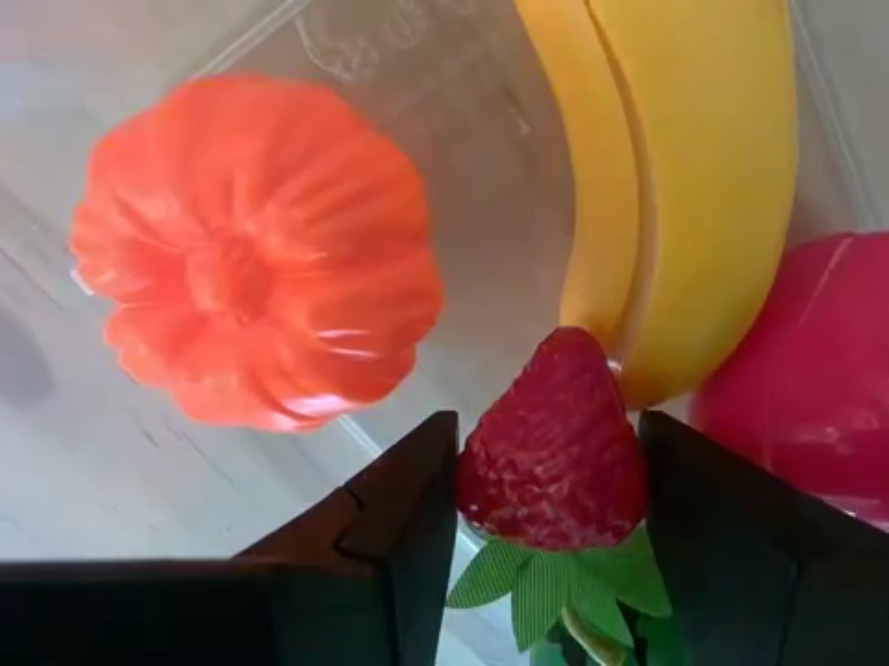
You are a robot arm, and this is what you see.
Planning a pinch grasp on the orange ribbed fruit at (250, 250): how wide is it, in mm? 48
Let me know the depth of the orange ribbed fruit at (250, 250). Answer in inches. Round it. 3
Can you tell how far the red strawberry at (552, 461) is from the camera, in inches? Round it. 3
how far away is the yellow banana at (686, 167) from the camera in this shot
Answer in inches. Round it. 3
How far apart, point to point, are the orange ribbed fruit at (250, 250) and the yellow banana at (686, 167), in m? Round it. 0.06
